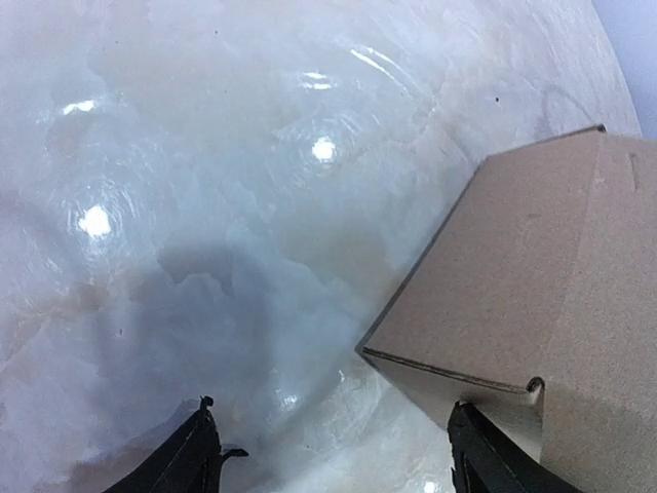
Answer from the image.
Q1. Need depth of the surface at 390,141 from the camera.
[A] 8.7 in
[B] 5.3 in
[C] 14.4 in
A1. B

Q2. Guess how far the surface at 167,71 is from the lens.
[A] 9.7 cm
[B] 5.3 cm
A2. A

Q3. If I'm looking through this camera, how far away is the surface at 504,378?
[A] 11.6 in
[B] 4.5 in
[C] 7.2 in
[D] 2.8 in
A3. D

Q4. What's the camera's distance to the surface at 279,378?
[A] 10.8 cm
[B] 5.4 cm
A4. A

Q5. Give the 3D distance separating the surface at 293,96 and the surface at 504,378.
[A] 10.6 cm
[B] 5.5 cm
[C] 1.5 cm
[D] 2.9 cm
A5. A

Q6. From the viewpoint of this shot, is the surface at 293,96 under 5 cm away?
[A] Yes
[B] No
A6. B

